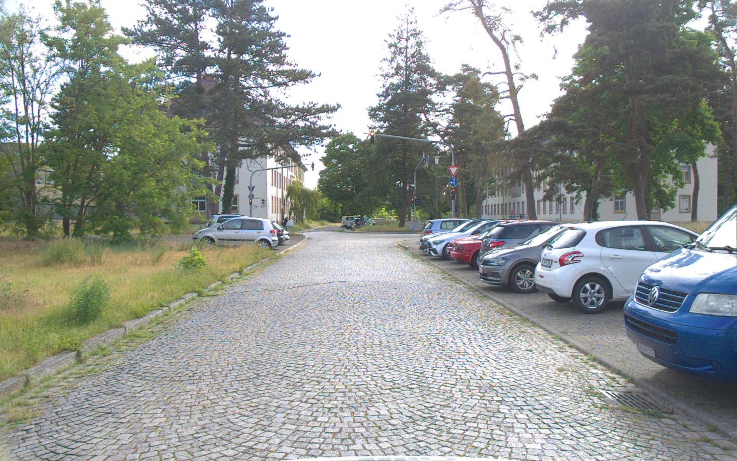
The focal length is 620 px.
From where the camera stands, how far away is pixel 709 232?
6513mm

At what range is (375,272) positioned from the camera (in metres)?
17.4

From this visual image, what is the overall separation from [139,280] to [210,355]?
732 cm

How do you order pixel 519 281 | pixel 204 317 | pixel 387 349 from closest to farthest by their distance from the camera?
pixel 387 349
pixel 204 317
pixel 519 281

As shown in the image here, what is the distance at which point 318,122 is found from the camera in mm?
48564

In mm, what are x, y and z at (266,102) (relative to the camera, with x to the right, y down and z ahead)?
(-8478, -9307, 48775)

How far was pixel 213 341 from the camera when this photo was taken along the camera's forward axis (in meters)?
7.93

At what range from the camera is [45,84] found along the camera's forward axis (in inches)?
973

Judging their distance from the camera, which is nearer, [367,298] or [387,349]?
[387,349]

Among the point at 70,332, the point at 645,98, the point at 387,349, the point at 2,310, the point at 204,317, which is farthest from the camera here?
the point at 645,98

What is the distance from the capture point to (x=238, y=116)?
162ft

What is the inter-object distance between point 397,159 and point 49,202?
52607mm

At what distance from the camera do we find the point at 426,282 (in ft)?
50.1

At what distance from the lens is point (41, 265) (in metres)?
18.2

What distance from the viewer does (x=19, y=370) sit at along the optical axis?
242 inches

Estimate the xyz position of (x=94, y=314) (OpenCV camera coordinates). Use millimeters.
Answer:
(-3779, 1134, 8372)

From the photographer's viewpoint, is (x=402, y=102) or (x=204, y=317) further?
(x=402, y=102)

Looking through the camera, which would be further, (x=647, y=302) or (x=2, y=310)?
(x=2, y=310)

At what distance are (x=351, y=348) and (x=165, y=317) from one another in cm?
432

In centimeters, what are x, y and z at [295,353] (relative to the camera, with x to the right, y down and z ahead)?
(-88, 135, 691)

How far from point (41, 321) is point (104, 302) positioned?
0.79m

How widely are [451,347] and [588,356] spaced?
1.66 meters

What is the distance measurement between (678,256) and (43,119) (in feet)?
97.3
